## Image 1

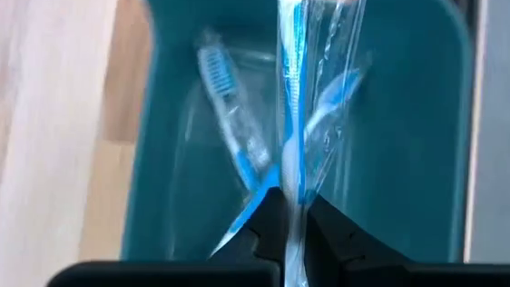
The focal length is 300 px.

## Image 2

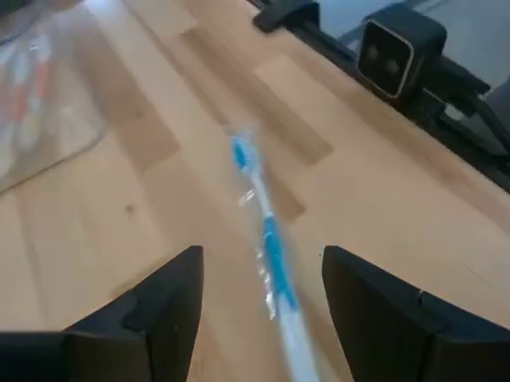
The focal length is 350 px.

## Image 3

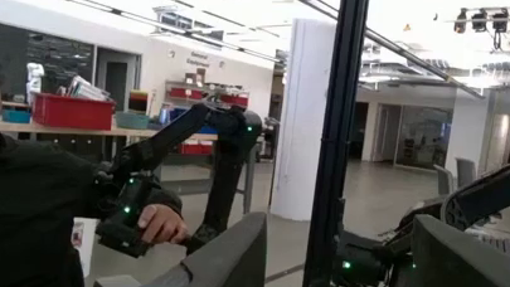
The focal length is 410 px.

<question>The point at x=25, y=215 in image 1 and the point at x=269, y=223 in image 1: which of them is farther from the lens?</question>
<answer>the point at x=25, y=215 in image 1</answer>
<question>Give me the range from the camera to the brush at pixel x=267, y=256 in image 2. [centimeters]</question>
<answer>approx. 21.1 centimeters</answer>
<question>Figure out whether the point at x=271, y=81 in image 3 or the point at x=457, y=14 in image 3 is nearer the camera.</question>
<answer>the point at x=457, y=14 in image 3</answer>
